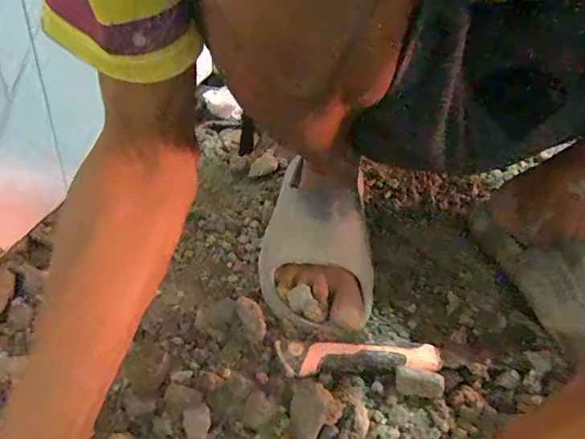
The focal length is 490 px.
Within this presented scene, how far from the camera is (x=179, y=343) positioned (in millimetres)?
464

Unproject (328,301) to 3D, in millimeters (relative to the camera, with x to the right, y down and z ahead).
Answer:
(37, 86, 510)

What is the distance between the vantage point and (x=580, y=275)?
484 mm

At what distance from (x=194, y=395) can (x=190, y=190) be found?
0.169 m

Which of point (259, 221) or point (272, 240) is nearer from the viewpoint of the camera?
point (272, 240)

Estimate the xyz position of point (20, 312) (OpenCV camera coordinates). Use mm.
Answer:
(-270, 92, 484)

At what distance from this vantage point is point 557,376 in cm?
45.1

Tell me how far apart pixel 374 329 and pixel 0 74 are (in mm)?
450

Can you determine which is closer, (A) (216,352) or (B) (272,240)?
(A) (216,352)

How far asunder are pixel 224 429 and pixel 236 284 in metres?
0.192

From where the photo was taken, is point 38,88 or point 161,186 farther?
point 38,88

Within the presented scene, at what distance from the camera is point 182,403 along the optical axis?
0.399m

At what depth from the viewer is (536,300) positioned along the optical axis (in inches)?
19.85

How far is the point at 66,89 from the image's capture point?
553mm

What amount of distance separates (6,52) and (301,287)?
369 millimetres

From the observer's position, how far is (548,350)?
1.537ft

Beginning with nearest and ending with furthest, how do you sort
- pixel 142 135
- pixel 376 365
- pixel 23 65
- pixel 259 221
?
1. pixel 142 135
2. pixel 376 365
3. pixel 23 65
4. pixel 259 221

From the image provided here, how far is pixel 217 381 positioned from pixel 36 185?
30.9 cm

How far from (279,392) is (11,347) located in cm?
25.7

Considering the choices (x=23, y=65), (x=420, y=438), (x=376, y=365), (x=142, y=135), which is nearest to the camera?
(x=142, y=135)

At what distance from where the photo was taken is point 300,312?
49.2 centimetres

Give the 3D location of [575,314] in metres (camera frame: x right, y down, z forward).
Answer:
(0.273, 0.092, 0.468)

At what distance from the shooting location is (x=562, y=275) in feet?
1.631
